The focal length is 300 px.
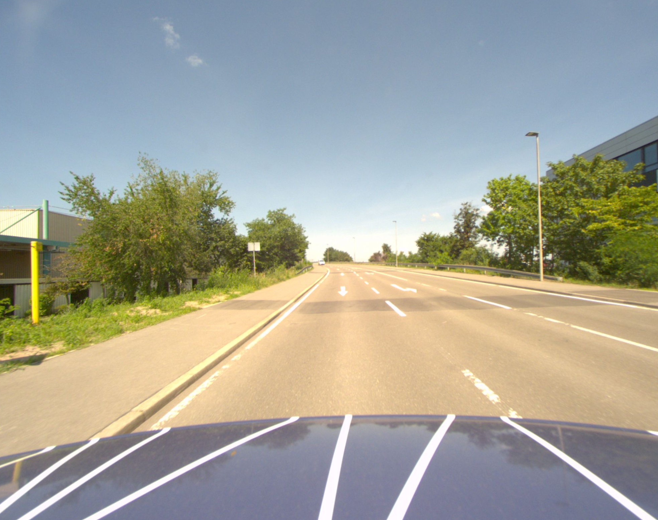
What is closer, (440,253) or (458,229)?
(458,229)

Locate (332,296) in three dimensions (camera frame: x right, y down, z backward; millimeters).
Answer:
(242, 1764, -14614)

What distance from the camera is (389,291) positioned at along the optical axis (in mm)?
16174

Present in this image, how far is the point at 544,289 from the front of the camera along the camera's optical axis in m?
13.1

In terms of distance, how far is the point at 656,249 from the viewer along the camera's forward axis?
36.5ft

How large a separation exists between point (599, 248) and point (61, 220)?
4452 cm

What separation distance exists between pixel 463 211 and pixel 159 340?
107ft

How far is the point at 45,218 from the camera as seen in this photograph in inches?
1105

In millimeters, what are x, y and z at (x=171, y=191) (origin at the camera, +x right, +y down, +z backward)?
(-6431, -2799, -13030)

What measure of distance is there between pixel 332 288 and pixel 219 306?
8.57m

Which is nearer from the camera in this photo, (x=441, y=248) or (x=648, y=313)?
(x=648, y=313)

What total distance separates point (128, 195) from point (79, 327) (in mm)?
10677

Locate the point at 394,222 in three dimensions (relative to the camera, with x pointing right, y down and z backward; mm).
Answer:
(11758, -6594, -52657)

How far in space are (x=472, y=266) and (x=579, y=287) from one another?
1376 cm

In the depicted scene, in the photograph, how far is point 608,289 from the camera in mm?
11710

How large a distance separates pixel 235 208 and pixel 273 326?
1314cm

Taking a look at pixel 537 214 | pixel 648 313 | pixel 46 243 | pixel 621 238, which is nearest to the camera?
pixel 648 313

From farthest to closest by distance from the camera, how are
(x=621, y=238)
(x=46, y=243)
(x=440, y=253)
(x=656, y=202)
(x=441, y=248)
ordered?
1. (x=441, y=248)
2. (x=440, y=253)
3. (x=46, y=243)
4. (x=656, y=202)
5. (x=621, y=238)

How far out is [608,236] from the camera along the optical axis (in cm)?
1386

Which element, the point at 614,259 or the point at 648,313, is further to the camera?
the point at 614,259

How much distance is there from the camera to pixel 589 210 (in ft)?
44.9

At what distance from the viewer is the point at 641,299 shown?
9.31 metres

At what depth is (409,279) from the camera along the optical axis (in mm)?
24437
